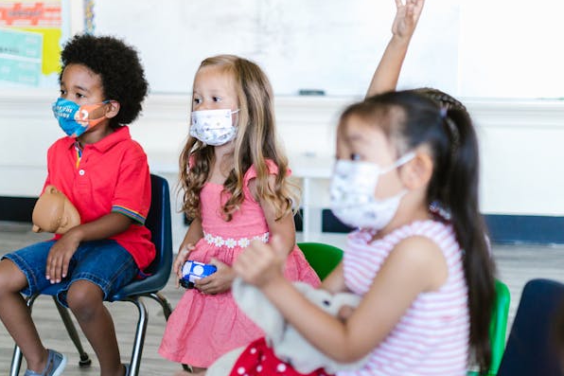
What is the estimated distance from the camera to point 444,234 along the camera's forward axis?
1137 mm

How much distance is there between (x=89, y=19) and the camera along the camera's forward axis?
4285mm

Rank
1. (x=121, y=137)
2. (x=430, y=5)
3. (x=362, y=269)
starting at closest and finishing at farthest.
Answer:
(x=362, y=269) < (x=121, y=137) < (x=430, y=5)

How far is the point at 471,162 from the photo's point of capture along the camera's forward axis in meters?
1.17

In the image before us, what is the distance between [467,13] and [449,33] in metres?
0.14

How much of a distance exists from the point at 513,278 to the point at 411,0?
2.30 m

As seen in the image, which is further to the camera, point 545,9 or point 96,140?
point 545,9

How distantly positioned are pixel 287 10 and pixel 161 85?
833mm

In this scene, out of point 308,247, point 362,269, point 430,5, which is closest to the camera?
point 362,269

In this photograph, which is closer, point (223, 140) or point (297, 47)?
point (223, 140)

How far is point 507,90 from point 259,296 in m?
3.35

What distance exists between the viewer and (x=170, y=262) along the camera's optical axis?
2.22 metres

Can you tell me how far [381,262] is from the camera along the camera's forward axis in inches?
45.7

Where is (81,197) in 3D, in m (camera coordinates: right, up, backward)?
(-0.60, -0.03, -2.22)

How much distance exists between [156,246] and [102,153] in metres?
0.32

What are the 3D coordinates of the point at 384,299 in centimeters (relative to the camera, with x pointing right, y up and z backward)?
(15, -16, -106)

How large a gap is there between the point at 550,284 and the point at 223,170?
994mm

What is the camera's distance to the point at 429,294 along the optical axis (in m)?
1.10

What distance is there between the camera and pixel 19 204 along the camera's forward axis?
4.66 meters

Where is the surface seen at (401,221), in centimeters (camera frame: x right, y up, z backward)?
(19, -5, -117)

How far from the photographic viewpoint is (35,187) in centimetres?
461

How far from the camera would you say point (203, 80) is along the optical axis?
199cm
